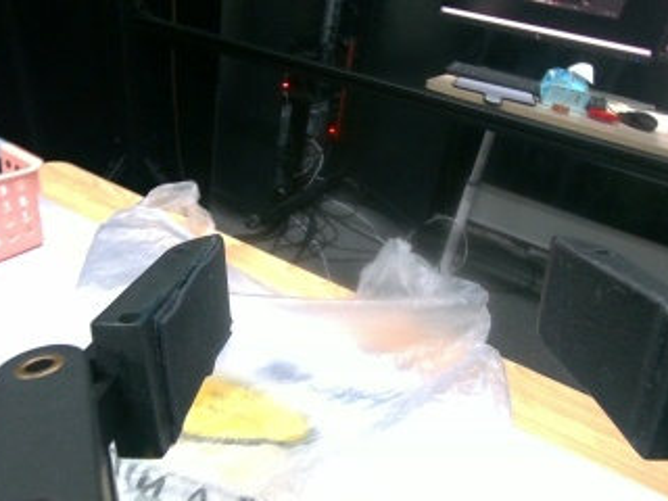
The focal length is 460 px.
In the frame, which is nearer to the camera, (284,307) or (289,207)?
(284,307)

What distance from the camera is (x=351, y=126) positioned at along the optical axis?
6.634 ft

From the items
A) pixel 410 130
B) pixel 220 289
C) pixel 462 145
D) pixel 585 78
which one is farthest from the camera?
pixel 410 130

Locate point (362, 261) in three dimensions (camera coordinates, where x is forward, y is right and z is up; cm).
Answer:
(173.3, 10.9, -4.4)

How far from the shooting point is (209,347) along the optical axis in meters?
0.095

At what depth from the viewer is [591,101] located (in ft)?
3.787

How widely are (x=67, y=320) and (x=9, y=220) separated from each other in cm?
11.7

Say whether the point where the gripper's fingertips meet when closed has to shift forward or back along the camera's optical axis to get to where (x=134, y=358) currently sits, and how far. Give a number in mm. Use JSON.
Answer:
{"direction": "back", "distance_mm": 44}

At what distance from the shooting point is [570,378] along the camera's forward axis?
4.450 feet

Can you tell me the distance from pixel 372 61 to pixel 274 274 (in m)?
1.644

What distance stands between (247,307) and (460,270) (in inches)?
63.12

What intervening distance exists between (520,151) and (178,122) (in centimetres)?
111.3

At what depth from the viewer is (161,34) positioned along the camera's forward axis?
1.250 m

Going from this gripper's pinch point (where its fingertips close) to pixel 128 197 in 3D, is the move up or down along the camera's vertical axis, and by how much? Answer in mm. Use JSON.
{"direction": "up", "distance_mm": 75}

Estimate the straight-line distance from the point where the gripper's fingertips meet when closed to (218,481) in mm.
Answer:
162

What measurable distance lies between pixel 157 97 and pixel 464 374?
55.47 inches

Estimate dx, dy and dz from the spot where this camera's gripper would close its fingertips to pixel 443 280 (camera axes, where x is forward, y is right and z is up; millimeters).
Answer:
(242, 74, -17)

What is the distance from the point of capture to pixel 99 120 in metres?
1.459

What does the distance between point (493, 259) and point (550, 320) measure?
1.879m

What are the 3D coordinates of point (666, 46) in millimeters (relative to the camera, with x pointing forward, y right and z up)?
(1156, 875, 535)

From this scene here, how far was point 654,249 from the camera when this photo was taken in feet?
4.517

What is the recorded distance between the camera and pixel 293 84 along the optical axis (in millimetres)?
1785

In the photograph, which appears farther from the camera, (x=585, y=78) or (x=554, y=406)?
(x=585, y=78)

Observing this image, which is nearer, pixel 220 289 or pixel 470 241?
pixel 220 289

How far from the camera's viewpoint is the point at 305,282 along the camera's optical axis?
0.493 metres

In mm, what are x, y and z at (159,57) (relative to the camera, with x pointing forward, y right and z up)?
(1341, -511, 567)

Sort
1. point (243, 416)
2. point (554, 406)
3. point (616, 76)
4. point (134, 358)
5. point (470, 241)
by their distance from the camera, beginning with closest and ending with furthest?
point (134, 358), point (243, 416), point (554, 406), point (616, 76), point (470, 241)
